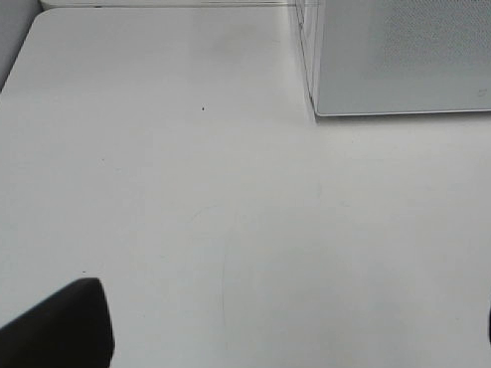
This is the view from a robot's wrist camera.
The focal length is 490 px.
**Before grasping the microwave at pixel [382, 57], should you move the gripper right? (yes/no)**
Yes

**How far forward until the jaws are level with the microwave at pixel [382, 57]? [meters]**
Still 0.425 meters.

